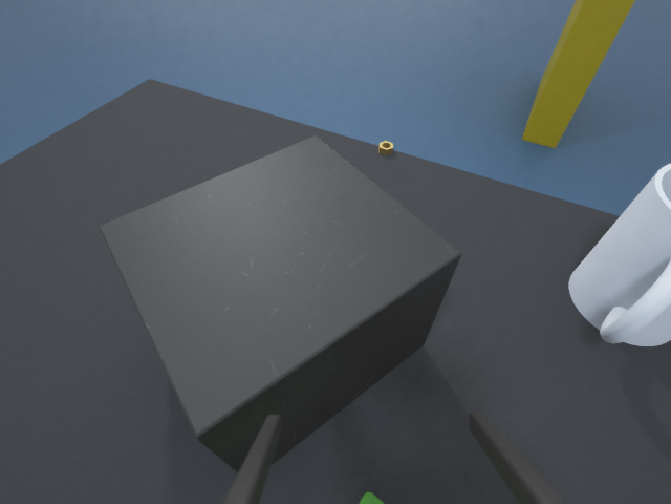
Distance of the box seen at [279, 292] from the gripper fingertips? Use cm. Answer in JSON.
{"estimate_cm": 5.9}
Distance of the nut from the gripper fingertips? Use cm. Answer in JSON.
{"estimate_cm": 27.9}
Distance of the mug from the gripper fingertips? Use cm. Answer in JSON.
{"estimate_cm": 17.9}
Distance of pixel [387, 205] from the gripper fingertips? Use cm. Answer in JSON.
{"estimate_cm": 9.8}
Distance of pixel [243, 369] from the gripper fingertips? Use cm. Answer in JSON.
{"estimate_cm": 4.7}
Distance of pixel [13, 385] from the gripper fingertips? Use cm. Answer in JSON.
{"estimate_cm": 22.3}
